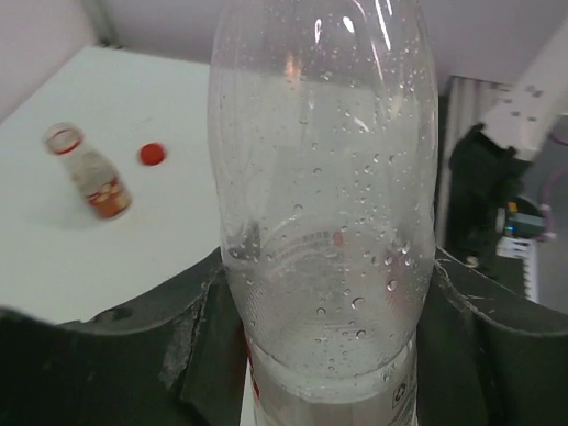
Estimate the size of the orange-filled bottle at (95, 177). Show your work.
Actual size ≈ 14.2 cm
Opposite edges: (57, 124), (121, 213)
Size in the image = √((121 - 57)² + (213 - 124)²) = 110 px
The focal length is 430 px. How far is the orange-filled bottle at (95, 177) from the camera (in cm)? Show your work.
Distance from the camera = focal length × actual size / size in the image = 430 × 14.2 / 110 = 55.5 cm
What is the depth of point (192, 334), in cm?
8.0
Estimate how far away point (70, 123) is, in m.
0.724
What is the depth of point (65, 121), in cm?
72.6
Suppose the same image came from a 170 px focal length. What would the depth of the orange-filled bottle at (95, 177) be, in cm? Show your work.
Distance from the camera = focal length × actual size / size in the image = 170 × 14.2 / 110 = 21.9 cm
